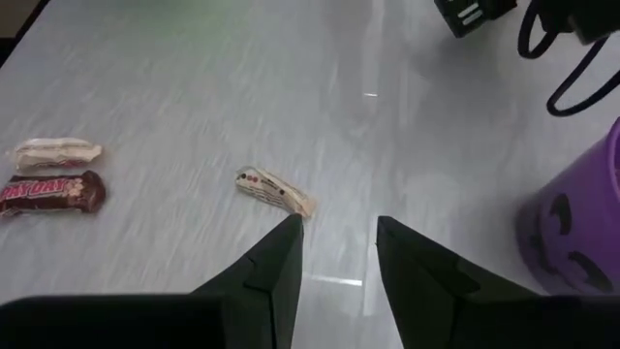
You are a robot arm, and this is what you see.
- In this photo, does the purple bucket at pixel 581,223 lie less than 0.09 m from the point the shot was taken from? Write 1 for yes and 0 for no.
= 0
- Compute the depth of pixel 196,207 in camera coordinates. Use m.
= 0.282
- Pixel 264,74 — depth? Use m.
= 0.347
